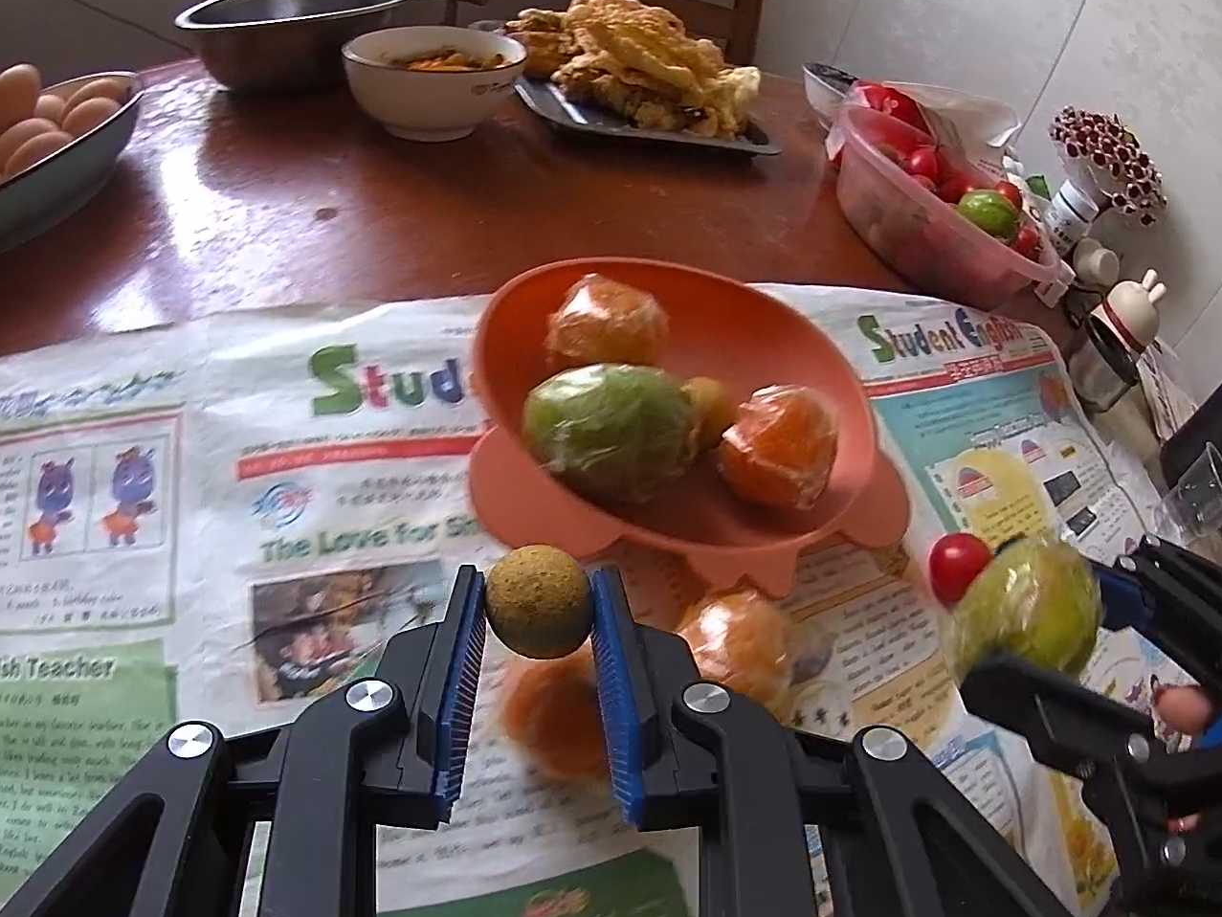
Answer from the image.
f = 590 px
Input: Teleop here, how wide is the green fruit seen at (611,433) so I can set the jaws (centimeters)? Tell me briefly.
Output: The breadth of the green fruit seen at (611,433) is about 4.9 cm.
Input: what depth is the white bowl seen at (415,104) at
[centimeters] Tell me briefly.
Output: From the viewpoint of this photo, the white bowl seen at (415,104) is 29.2 cm away.
